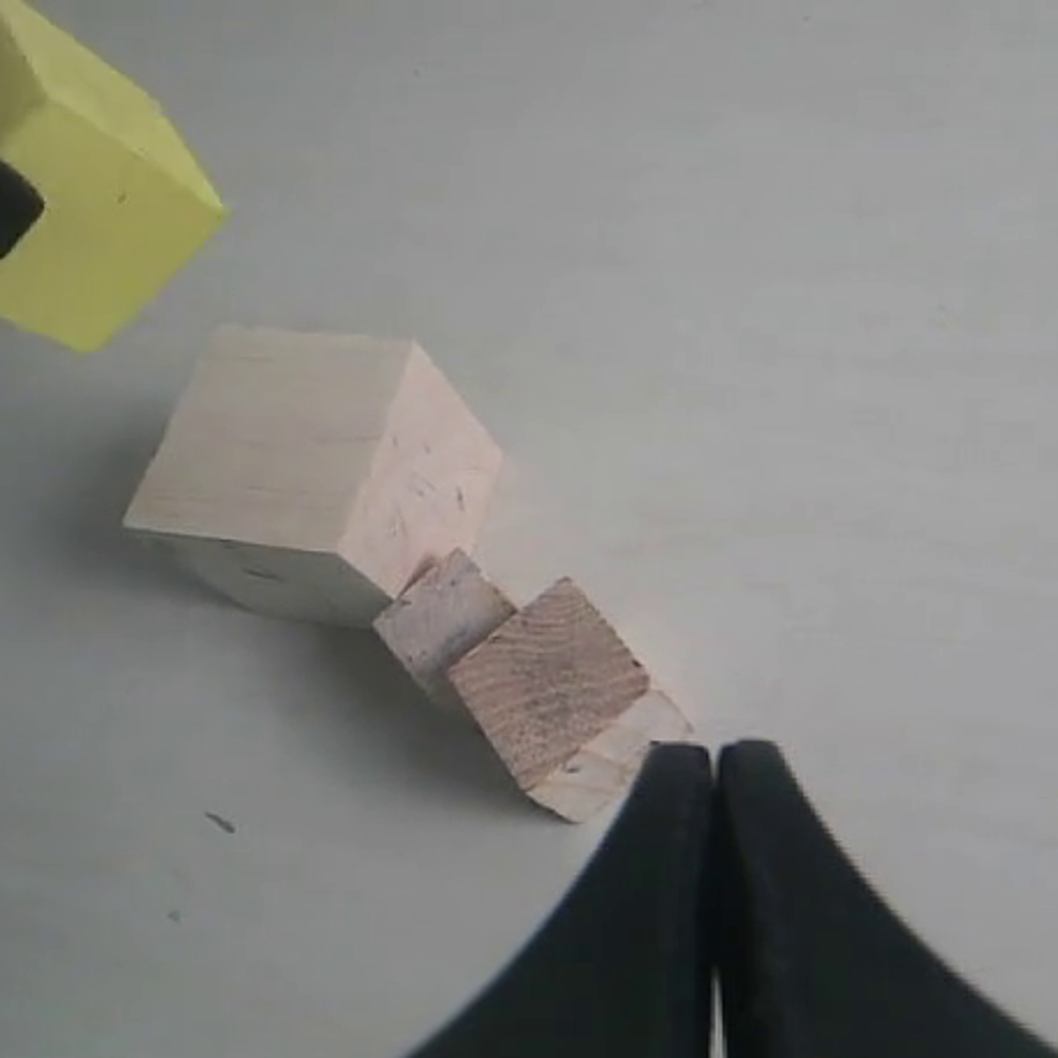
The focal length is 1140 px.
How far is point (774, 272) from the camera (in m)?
0.46
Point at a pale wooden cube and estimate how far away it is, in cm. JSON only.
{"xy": [320, 468], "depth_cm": 36.1}
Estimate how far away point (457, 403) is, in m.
0.41
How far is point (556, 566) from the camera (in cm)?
41.8
